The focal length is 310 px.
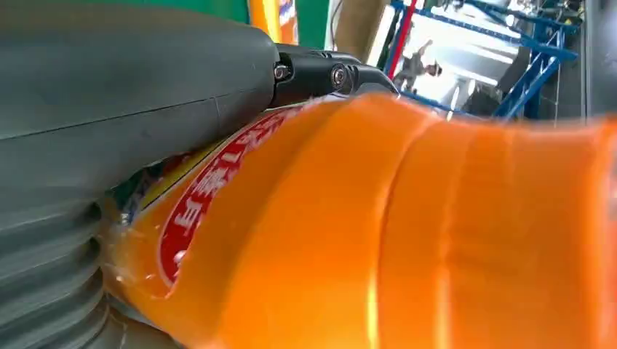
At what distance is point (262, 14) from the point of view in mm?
469
